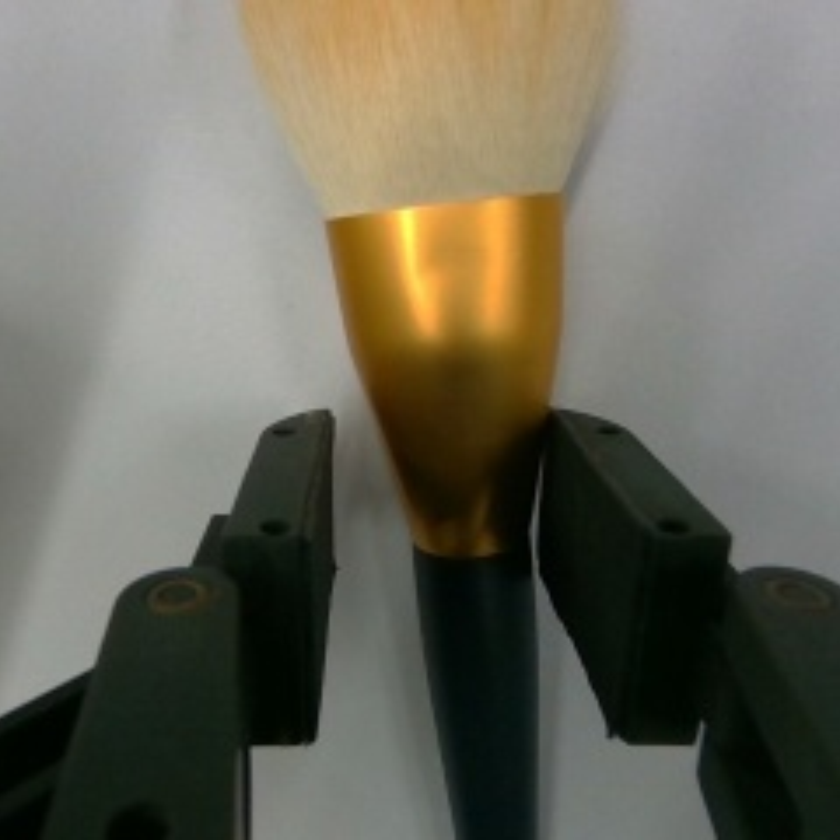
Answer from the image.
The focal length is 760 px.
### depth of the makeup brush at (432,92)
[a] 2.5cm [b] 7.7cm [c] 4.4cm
[b] 7.7cm

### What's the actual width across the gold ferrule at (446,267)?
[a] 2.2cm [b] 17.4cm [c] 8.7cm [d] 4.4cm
[a] 2.2cm

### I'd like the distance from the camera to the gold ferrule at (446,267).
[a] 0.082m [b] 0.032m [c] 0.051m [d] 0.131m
[a] 0.082m

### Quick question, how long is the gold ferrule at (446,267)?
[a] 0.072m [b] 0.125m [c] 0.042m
[c] 0.042m

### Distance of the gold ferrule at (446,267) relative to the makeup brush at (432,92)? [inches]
0.7in

